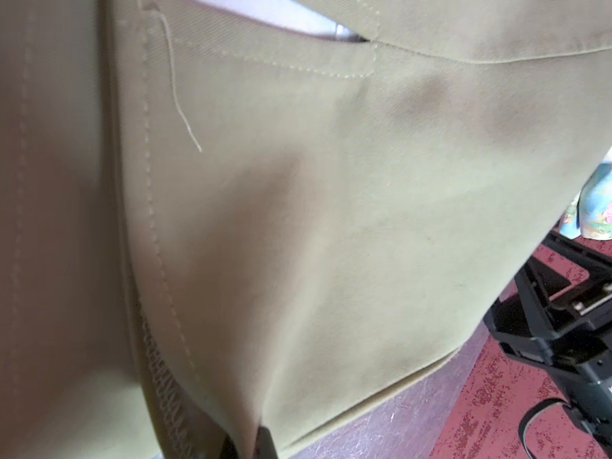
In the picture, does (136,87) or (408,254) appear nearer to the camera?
(136,87)

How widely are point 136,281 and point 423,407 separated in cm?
47.1

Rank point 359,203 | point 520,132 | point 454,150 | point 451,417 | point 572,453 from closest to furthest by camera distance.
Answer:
point 359,203 < point 454,150 < point 520,132 < point 572,453 < point 451,417

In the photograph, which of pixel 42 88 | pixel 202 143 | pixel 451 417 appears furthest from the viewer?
pixel 451 417

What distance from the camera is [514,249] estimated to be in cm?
22.7

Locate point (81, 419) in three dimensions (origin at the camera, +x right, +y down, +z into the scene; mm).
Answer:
(-59, 47, 79)

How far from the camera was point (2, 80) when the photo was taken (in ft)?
0.175

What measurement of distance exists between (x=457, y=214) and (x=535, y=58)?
6.7 cm

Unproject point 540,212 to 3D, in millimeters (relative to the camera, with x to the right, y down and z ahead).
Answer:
(133, -8, 229)

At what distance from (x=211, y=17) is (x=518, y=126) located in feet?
0.462

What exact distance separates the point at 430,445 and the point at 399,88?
0.669 metres

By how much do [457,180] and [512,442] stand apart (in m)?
0.717

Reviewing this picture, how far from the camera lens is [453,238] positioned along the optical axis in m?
0.170

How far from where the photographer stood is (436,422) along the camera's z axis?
58.4cm

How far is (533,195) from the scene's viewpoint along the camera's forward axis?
0.693 feet

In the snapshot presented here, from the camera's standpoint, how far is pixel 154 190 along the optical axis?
7.5 centimetres

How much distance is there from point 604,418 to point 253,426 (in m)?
0.273

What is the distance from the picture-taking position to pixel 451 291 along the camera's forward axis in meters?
0.193

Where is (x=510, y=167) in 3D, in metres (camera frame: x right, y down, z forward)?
(0.089, -0.025, 0.175)

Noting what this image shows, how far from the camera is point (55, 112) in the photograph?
0.059m

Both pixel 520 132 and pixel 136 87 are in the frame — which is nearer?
pixel 136 87

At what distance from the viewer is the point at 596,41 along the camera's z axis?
0.629ft
